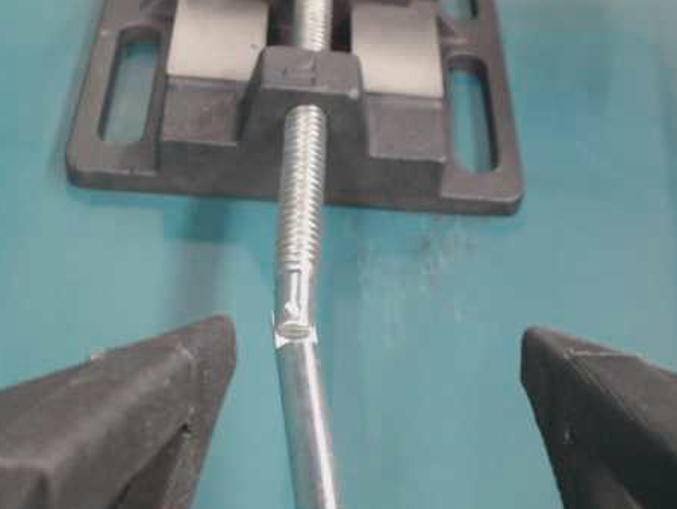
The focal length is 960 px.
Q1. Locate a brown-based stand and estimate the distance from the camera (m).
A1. no brown-based stand in view

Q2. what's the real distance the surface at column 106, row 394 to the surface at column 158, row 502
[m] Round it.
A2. 0.03

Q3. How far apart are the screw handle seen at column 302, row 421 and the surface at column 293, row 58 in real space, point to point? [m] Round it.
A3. 0.13

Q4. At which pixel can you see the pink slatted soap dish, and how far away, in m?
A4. not in the image

